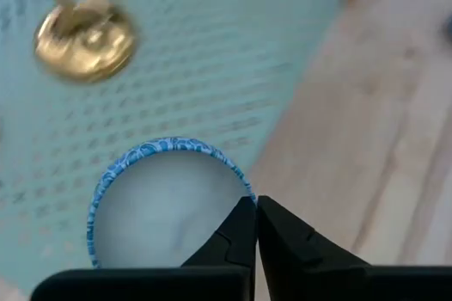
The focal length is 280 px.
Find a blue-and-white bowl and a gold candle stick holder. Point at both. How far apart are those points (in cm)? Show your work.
Blue-and-white bowl: pixel (171, 188), depth ≈ 11.7 cm
Gold candle stick holder: pixel (85, 38), depth ≈ 17.5 cm
Gap in the image plane ≈ 11.0 cm
Depth gap = 17.5 - 11.7 = 5.8 cm
Straight-line distance = √(gap in the image plane² + depth gap²) = √(11.0² + 5.8²) = 12.4 cm
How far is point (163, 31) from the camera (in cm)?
19.6
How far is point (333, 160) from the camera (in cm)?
32.1
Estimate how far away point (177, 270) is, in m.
0.04
